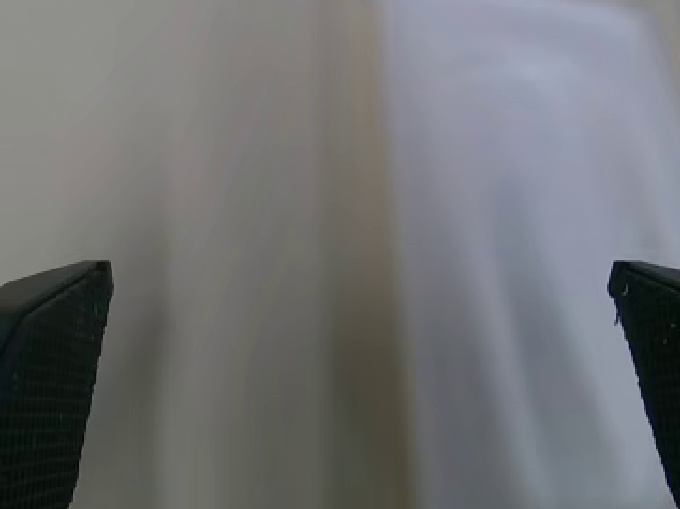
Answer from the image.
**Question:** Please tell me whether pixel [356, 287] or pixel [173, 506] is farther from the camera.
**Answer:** pixel [356, 287]

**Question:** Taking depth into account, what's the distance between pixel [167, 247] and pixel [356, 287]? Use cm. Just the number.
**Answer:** 4.1

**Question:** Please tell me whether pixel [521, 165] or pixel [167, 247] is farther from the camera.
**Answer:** pixel [521, 165]

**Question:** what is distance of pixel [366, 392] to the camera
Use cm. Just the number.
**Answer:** 15.3

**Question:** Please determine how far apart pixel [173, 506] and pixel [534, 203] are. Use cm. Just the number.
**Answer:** 11.0

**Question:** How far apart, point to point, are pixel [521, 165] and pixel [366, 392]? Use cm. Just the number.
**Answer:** 7.4

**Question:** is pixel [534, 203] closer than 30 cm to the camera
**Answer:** Yep

